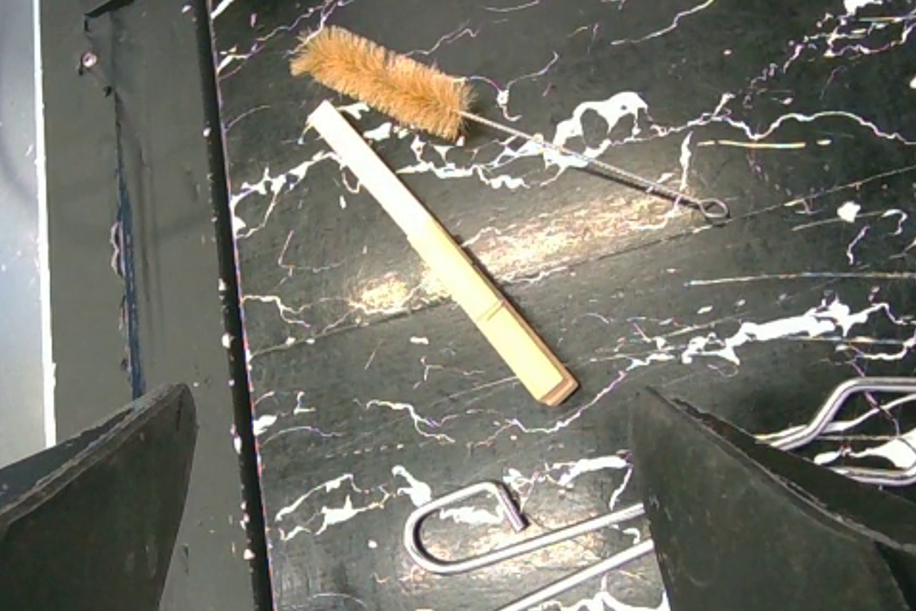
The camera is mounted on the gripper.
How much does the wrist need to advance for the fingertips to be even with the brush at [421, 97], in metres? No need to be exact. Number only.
0.19
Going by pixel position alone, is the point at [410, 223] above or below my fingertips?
above
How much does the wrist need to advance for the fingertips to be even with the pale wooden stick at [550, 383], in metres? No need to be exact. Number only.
0.07
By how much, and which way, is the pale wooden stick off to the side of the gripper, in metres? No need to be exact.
0.05 right
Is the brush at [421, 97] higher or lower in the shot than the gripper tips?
higher
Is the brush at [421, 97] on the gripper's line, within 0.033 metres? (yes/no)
no
